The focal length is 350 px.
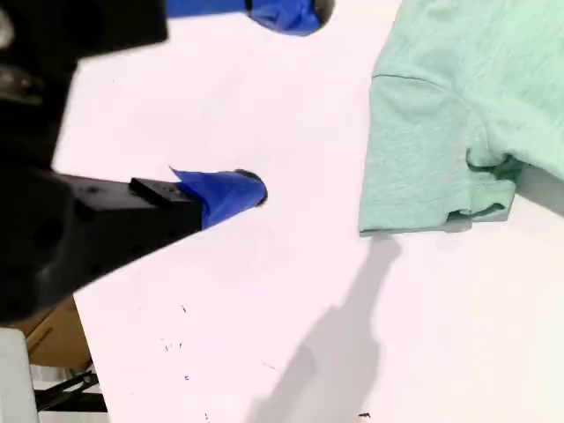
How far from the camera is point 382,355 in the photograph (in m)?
0.139

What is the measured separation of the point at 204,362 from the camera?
20.4 cm

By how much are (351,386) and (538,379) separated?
2.62 inches

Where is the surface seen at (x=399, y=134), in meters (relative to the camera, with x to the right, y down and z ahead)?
(0.051, -0.037, 0.155)

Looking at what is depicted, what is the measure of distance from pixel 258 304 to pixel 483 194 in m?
0.122

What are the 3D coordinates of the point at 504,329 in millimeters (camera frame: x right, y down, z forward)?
(74, 38, 115)

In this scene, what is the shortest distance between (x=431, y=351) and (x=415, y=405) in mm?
21

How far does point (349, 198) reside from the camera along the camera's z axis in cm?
17.0

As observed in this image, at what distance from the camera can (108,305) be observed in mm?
280

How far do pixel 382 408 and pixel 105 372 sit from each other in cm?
22.5

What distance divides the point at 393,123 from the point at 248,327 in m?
0.128

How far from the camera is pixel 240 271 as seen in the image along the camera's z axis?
8.16 inches

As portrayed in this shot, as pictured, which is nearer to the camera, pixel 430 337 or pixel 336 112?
pixel 430 337

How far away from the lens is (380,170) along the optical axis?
0.158 meters

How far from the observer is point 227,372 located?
0.626 feet

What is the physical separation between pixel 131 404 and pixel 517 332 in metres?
0.239

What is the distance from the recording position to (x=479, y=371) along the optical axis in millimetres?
117

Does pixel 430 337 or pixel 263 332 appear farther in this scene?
pixel 263 332

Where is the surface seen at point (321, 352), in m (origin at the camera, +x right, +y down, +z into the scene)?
(0.017, 0.062, 0.158)

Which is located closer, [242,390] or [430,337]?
[430,337]

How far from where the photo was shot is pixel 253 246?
0.206 m
